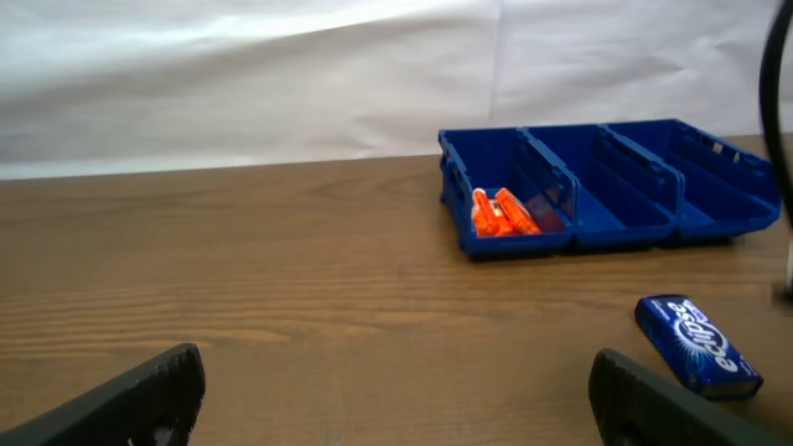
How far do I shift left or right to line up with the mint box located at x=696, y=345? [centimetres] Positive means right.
20.2
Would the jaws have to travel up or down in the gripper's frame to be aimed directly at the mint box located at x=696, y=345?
down
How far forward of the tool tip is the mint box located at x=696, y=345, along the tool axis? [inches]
5.8
